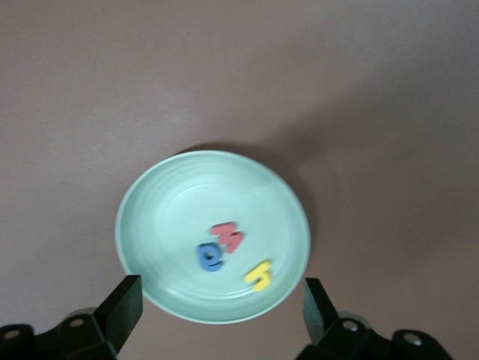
Input: Suppose you drive the end effector forward by 9 cm. Would you still come up short of the green plate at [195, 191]?
Output: Yes.
Input: If the jaws kept going straight ahead, would they pass within 2.5 cm of the green plate?
Output: No.
